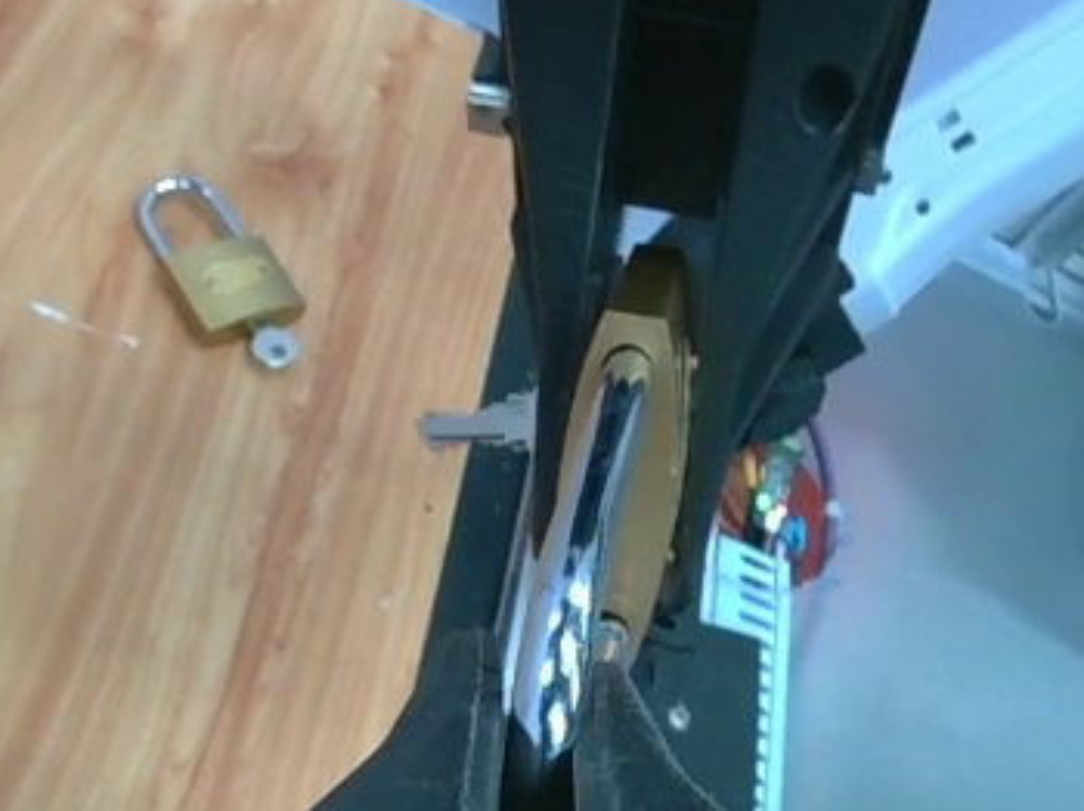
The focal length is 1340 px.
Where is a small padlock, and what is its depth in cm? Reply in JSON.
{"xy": [240, 292], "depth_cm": 55.4}
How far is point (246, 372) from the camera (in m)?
0.55
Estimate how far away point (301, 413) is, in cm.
55.4
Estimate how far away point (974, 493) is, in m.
0.71
